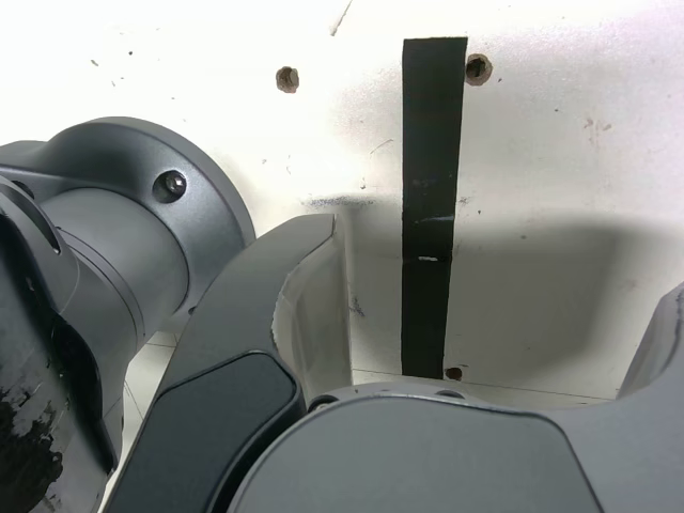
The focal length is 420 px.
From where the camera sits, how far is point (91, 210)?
14.8cm

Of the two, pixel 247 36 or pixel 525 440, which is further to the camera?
pixel 247 36

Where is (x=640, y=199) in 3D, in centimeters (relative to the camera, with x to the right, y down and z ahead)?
(10.4, -2.0, 14.3)

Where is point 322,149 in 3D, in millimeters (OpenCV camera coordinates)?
(-6, -41, 158)

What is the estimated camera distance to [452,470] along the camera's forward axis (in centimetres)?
5.2

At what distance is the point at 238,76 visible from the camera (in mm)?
150

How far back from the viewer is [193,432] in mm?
64

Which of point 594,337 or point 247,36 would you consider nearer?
point 247,36

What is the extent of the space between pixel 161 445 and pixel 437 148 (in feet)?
0.411

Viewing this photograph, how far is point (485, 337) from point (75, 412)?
158 millimetres

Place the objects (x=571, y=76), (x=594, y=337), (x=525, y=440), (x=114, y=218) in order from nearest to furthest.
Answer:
1. (x=525, y=440)
2. (x=571, y=76)
3. (x=114, y=218)
4. (x=594, y=337)

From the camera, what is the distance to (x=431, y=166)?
15.2cm

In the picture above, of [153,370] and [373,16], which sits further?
[153,370]

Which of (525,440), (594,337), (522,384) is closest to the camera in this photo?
(525,440)

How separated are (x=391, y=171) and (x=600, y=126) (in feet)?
0.228

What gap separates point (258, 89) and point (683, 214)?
0.155 meters

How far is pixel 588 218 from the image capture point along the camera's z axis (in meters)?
0.150

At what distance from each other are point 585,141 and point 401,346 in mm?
115

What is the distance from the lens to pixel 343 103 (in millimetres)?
147

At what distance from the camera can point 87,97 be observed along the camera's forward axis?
0.167 meters

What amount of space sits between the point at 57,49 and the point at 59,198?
0.059 metres

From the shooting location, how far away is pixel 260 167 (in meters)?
0.167

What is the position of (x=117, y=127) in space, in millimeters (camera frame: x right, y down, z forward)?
(-85, -49, 158)
